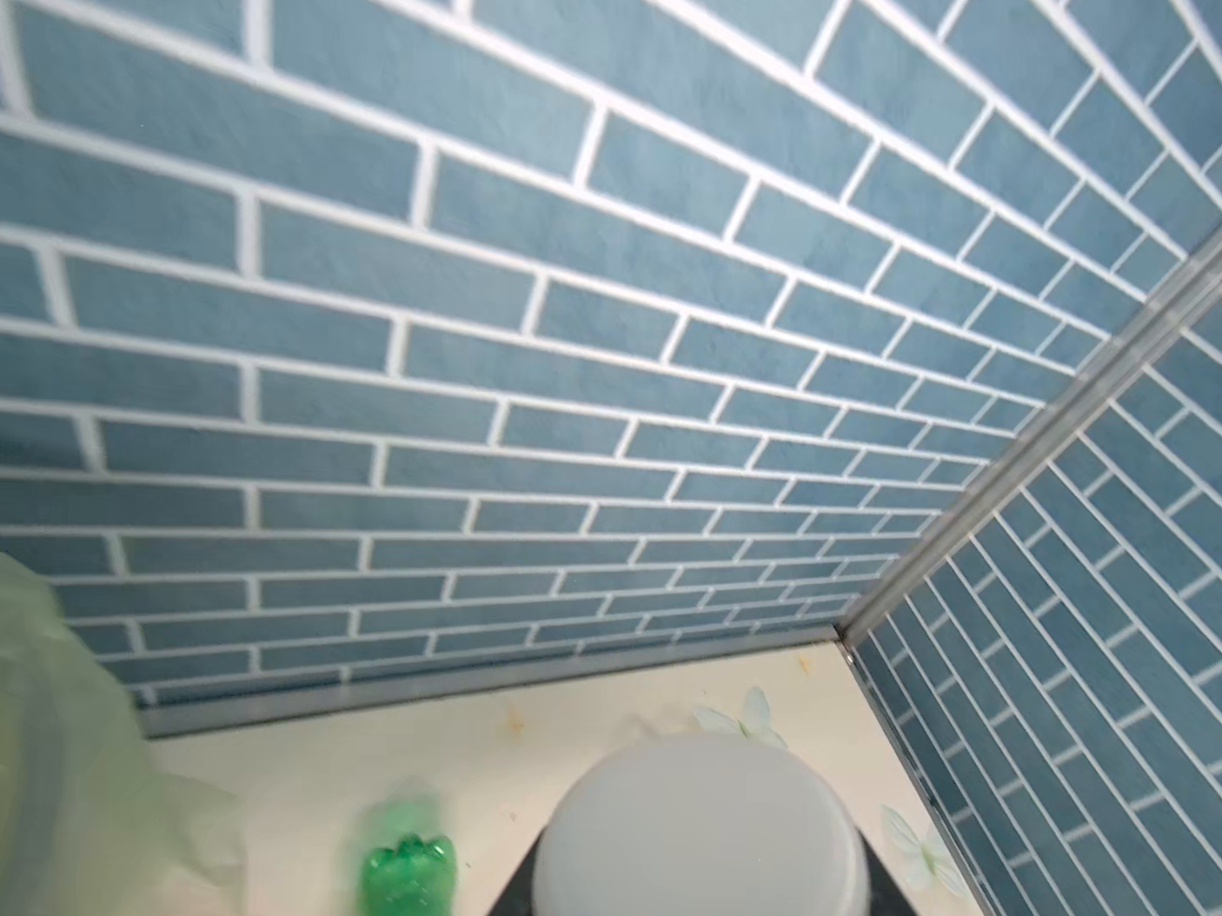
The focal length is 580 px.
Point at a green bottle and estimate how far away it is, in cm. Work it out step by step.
Position in the image: (408, 876)
Edges: (361, 907), (450, 907)
Apparent size = 450 - 361 = 89 px
Real size ≈ 5.5 cm
Distance from the camera = focal length * real size / apparent size = 580 * 5.5 / 89 = 35.8 cm
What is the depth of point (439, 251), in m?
0.286
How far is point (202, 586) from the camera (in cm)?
37.9
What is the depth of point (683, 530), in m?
0.545
